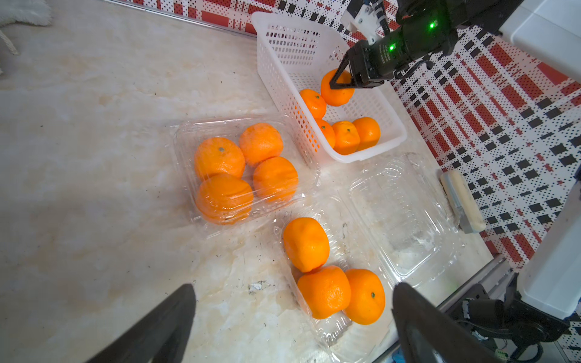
Is the container seen at [349, 341] left or right of the robot hand? right
Are the gripper fingertips closer than 34 cm to the orange seen at [323, 286]? (Y/N) Y
How far is the container seen at [349, 341] beyond where the jaws currently end, along the gripper axis? 11.2 cm
vertical offset, wrist-cam image, gripper line to the container seen at [349, 341] 26.1 cm down
